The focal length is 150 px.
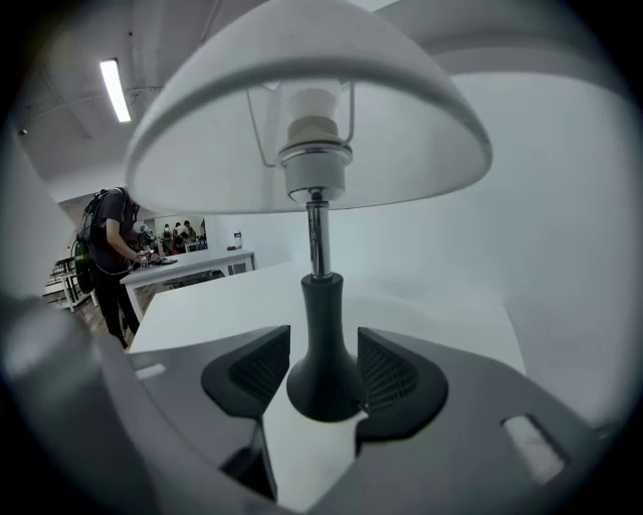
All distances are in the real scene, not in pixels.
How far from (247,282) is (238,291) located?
0.07 m

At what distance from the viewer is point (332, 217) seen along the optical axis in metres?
0.49

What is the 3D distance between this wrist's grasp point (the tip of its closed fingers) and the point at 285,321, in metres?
0.19

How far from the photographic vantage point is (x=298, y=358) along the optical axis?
18.0cm

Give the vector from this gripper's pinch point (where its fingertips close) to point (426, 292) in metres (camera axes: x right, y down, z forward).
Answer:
(0.238, 0.033, 0.195)

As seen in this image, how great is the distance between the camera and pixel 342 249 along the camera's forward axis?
1.591 feet

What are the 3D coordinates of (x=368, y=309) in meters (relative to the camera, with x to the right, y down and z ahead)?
(0.089, 0.112, 0.293)

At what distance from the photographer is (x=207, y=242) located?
2766 mm

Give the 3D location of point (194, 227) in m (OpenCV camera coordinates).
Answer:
(-3.085, -0.626, 2.906)

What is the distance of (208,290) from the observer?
402mm

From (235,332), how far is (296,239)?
47.6 cm

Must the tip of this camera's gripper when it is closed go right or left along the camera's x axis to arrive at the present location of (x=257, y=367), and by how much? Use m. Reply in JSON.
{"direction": "left", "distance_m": 0.028}

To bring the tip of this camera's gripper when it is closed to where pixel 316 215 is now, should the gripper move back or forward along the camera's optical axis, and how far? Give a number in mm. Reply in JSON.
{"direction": "back", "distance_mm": 22}

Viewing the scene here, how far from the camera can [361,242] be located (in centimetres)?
43.0

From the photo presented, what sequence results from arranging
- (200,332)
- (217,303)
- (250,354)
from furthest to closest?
(217,303) → (200,332) → (250,354)

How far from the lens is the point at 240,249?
4.130ft

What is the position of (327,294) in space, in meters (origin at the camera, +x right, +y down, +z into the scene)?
(0.001, 0.023, 0.086)

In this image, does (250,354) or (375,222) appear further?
(375,222)

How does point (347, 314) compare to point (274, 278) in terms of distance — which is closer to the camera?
point (347, 314)

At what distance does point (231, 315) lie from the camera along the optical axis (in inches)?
11.13

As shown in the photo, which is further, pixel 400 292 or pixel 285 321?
pixel 400 292

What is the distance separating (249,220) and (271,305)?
3.134ft

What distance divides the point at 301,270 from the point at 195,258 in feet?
3.53

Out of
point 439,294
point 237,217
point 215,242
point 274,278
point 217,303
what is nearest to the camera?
point 439,294

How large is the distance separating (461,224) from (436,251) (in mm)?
78

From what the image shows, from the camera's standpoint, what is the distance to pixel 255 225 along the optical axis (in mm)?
1004

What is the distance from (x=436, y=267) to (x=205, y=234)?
152.84 inches
